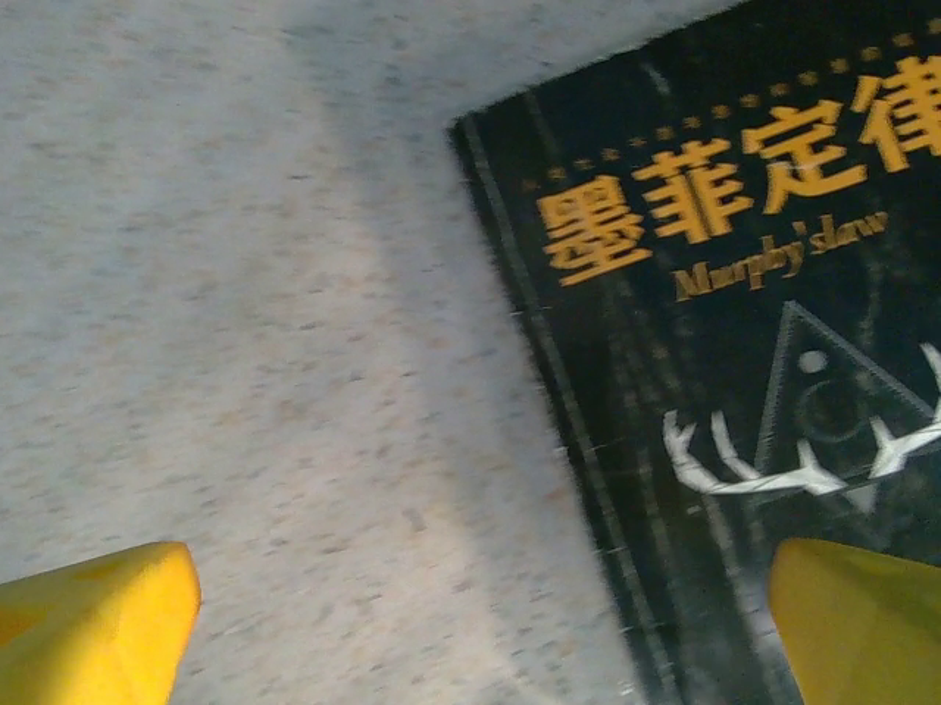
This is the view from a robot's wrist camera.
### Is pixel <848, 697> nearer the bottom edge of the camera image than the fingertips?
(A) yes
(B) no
A

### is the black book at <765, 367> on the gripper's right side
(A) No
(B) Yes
B

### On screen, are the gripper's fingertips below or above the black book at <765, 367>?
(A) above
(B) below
B

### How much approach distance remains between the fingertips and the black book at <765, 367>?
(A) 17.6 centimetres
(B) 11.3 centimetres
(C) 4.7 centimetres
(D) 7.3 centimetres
D

